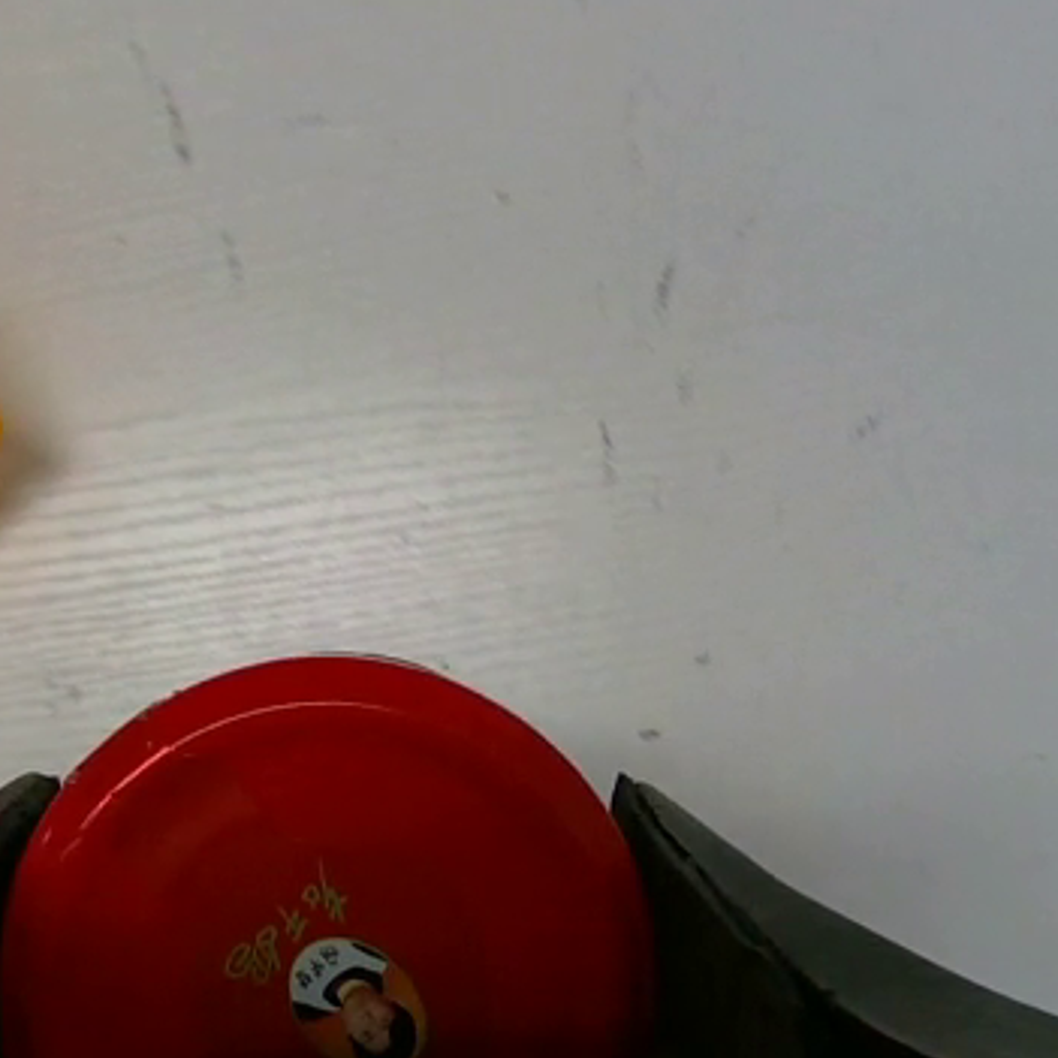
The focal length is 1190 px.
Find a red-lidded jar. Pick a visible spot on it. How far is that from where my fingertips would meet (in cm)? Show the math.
Where the fingertips would meet: pixel (339, 806), depth ≈ 14.9 cm
Red-lidded jar: pixel (324, 950), depth ≈ 11.4 cm
Ahead = object depth - fingertip depth = 11.4 - 14.9 = -3.5 cm
Right of the fingertips ≈ 0.0 cm
Down from the fingertips ≈ 1.0 cm
Distance = √(ahead² + right² + down²) = √((-3.5)² + 0.0² + 1.0²) = 3.6 cm
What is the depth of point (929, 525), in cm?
28.4
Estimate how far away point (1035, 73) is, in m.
0.287
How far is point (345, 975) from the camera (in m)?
0.114
